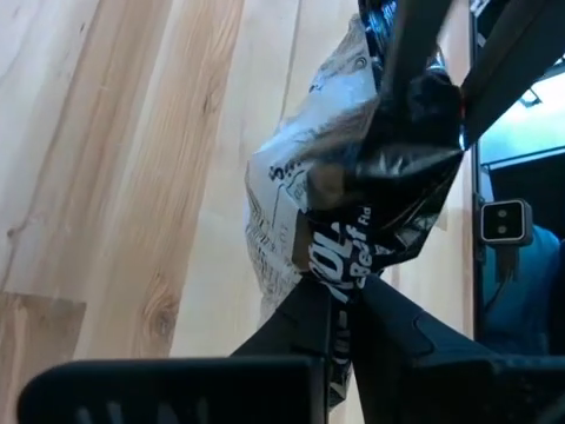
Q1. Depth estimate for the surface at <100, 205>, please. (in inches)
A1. 7.4 inches

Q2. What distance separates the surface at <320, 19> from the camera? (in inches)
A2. 12.6 inches

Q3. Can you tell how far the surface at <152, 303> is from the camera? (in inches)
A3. 7.7 inches

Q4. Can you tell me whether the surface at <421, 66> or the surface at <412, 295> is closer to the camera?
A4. the surface at <421, 66>

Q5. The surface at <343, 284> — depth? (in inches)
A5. 3.4 inches

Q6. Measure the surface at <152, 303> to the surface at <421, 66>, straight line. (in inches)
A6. 6.7 inches

